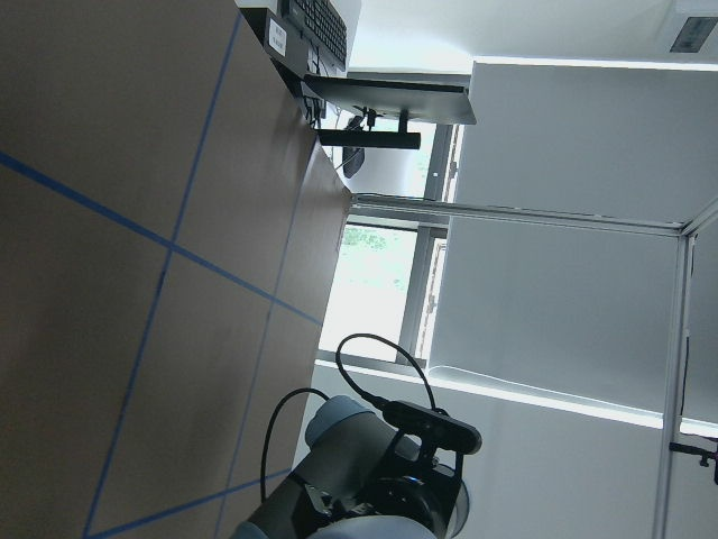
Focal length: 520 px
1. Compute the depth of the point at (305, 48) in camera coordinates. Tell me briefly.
Approximately 115.0 cm.
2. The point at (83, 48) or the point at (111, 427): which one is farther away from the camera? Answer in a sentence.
The point at (111, 427) is further.
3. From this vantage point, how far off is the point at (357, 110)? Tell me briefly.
Somewhere near 118.1 cm.
